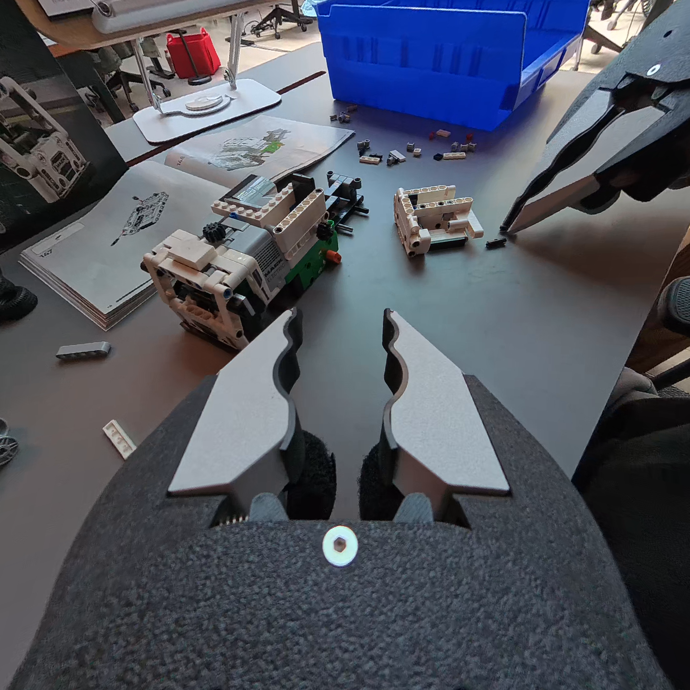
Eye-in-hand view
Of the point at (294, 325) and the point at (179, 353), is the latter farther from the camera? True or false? True.
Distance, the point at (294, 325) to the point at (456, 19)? Approximately 40.0cm.
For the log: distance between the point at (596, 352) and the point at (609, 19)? Approximately 427.7cm.
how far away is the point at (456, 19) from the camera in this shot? Approximately 30.3cm.
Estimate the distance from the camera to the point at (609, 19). Approximately 253.6cm.
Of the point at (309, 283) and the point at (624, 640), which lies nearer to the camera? The point at (624, 640).
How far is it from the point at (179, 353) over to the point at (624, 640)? Approximately 24.7cm.
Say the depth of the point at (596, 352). Approximately 19.1cm.
